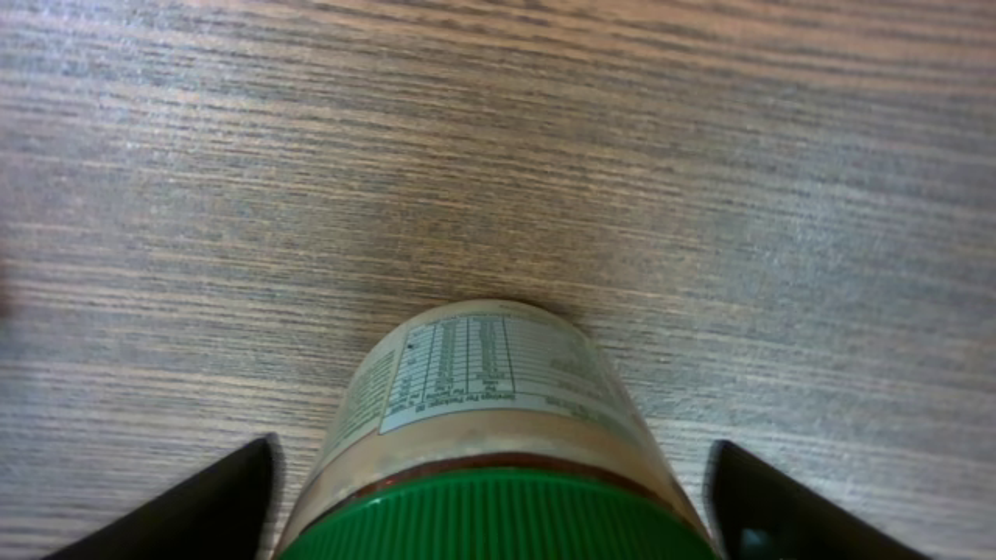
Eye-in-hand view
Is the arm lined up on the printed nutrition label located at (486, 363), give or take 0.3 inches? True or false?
False.
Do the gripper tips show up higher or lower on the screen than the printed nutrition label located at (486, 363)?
The gripper tips are lower in the camera image.
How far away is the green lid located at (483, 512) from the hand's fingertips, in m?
My estimate: 0.035 metres.
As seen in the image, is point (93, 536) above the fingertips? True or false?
False.
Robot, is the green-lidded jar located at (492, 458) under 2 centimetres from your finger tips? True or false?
False.
